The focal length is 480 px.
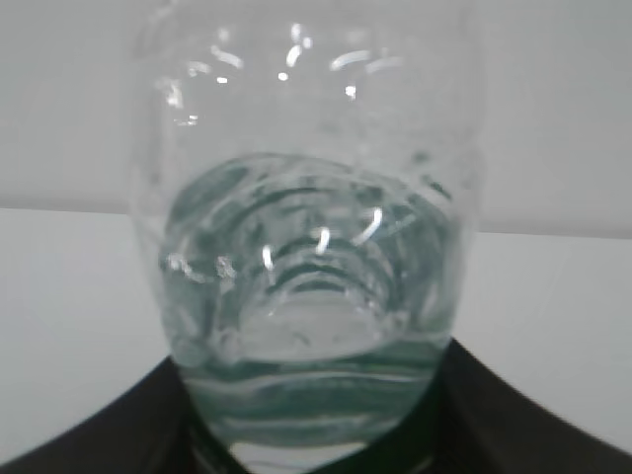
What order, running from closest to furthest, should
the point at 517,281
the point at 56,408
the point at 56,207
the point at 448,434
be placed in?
1. the point at 448,434
2. the point at 56,408
3. the point at 517,281
4. the point at 56,207

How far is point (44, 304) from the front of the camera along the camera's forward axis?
32.4cm

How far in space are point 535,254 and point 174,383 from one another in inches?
13.53

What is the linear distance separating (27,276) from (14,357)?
0.282 feet

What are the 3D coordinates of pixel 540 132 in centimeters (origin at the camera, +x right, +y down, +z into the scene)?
(16.7, -6.5, 36.6)

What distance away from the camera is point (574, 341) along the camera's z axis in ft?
0.946

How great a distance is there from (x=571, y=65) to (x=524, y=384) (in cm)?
21.8

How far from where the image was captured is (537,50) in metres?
0.334

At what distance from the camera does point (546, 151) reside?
1.226 ft

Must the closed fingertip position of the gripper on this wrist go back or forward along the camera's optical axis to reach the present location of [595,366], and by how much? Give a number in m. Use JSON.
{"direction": "forward", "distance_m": 0.149}

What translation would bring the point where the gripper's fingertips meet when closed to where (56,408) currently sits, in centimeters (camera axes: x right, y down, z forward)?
(-13.4, 7.2, 13.2)

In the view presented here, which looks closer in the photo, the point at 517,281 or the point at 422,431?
the point at 422,431

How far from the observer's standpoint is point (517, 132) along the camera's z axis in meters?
0.368

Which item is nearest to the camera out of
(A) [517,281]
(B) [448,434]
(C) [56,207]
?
(B) [448,434]

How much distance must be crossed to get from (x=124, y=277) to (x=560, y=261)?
0.317 meters

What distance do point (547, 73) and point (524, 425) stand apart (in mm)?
330

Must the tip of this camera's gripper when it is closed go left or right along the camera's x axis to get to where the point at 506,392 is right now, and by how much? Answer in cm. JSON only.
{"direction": "right", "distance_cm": 3.2}

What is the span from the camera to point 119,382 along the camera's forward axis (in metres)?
0.267

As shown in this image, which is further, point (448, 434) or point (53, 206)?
point (53, 206)

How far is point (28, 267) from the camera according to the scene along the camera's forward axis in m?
0.361

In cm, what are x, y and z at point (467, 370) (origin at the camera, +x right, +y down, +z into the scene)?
(2.6, 2.7, 8.6)

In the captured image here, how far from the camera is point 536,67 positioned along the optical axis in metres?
0.340

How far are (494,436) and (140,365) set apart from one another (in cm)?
25.1

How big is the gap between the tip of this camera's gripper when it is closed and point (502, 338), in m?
0.209

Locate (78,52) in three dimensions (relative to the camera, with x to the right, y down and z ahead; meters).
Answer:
(-0.178, -0.124, 0.363)

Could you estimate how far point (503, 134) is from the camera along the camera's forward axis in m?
0.369
